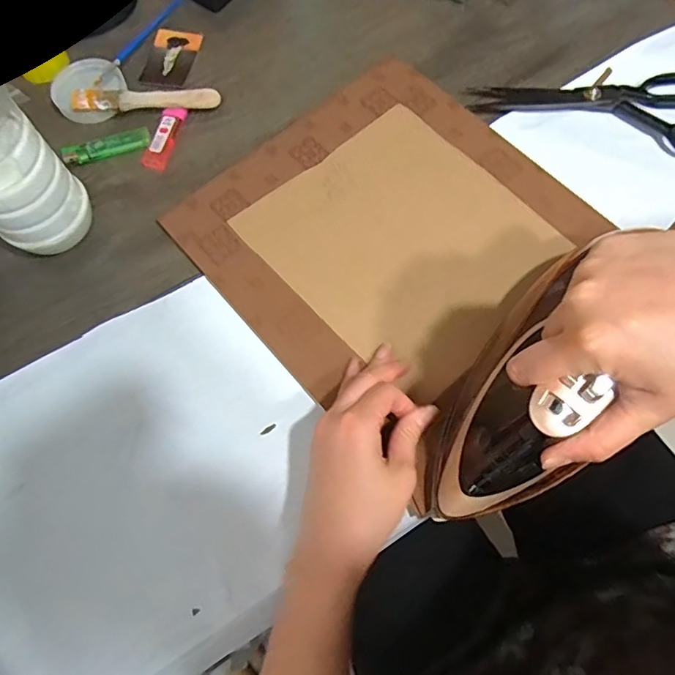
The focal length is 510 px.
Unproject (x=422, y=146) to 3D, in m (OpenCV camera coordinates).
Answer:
(0.080, -0.180, 0.479)

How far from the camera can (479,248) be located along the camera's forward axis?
0.446 m

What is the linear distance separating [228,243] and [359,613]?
1.259ft

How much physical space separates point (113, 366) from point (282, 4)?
0.433m

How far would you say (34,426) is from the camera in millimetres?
391

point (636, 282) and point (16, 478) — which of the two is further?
point (16, 478)

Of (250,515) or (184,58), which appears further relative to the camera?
(184,58)

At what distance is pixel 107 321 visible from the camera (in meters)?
0.433

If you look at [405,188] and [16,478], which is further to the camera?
[405,188]

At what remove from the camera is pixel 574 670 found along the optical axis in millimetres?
309

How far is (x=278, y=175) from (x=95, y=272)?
18.7 cm

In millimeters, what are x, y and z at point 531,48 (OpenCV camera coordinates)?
(201, -299, 526)

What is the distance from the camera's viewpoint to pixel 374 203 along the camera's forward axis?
461 millimetres

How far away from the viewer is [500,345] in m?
0.367

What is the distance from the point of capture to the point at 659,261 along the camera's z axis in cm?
25.1

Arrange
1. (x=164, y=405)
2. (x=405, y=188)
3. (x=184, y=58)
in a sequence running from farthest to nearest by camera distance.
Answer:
(x=184, y=58) → (x=405, y=188) → (x=164, y=405)

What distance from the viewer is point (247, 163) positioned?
1.568 ft

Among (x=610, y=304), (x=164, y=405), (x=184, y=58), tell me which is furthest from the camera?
(x=184, y=58)

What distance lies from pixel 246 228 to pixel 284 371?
0.137 meters

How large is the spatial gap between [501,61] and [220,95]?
0.287m

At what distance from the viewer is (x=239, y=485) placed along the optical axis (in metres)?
0.380

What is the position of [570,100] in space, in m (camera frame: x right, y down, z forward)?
(0.224, -0.227, 0.488)

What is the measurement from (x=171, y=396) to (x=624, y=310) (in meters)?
0.317
